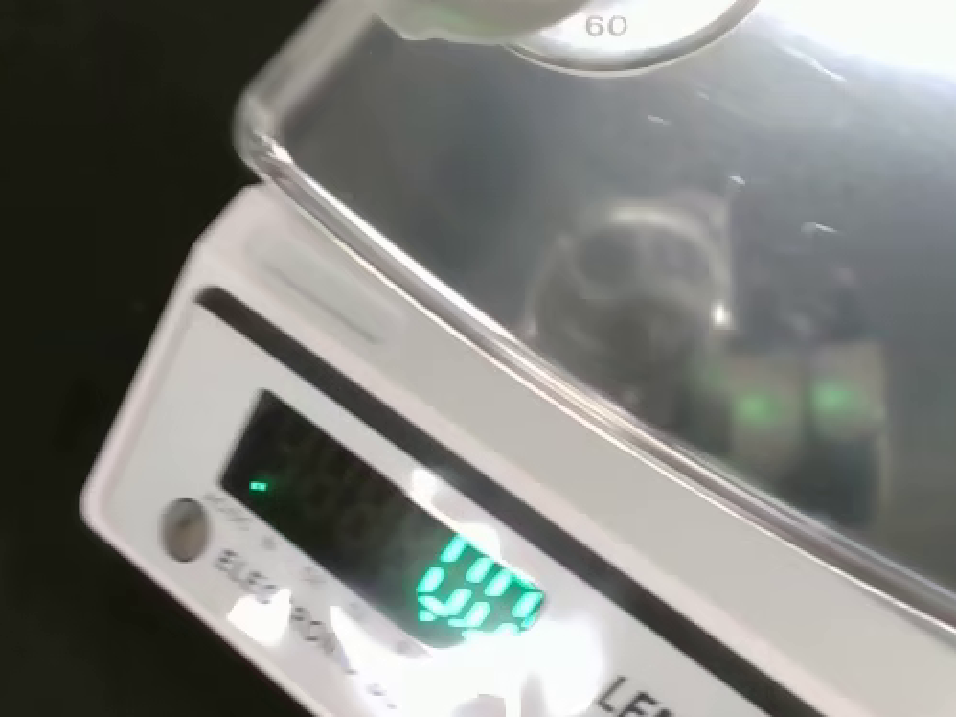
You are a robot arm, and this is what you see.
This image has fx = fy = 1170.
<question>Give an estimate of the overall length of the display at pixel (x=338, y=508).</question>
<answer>About 2.8 inches, I think.</answer>
